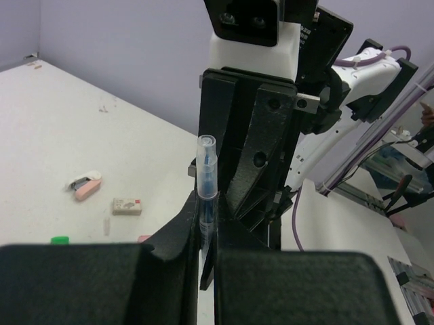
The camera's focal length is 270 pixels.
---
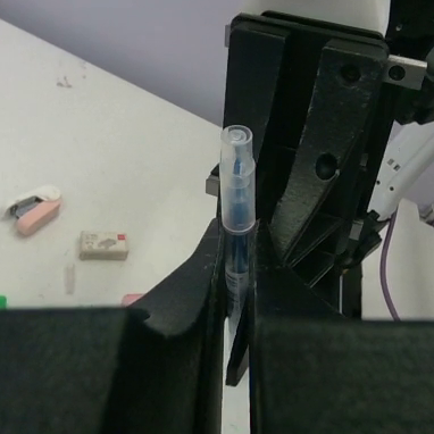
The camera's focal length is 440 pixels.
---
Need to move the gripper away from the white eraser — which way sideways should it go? right
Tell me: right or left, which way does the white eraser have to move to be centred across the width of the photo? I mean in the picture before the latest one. right
